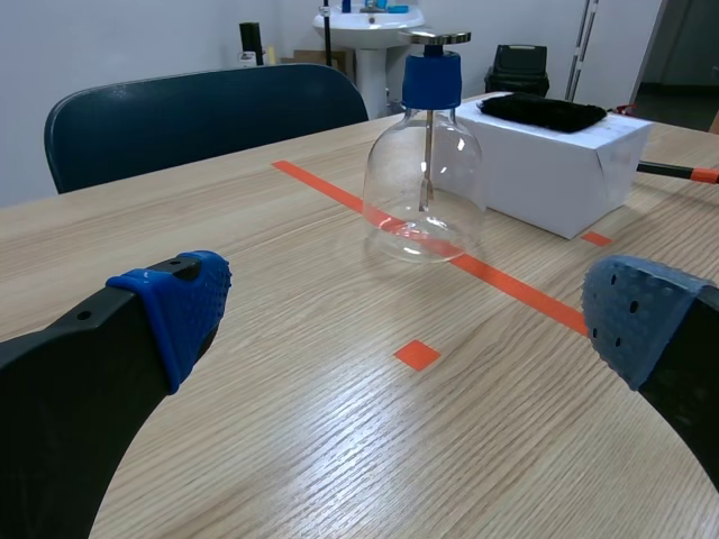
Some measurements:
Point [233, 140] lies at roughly 0.579 meters from the camera.
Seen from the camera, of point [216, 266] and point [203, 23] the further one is point [203, 23].
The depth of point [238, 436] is 0.212 meters.
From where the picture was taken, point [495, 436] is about 0.212 meters away.
